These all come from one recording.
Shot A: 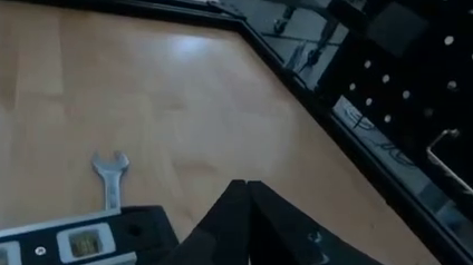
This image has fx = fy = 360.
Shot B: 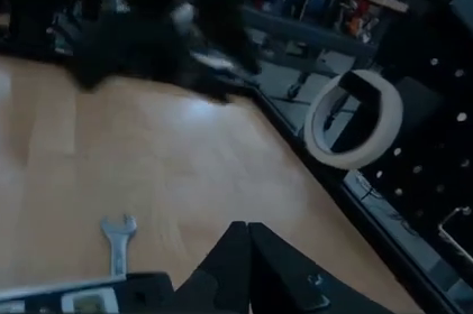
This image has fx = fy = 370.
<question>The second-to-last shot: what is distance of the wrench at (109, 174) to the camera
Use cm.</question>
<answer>29.2</answer>
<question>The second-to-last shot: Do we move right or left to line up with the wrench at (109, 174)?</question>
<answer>left</answer>
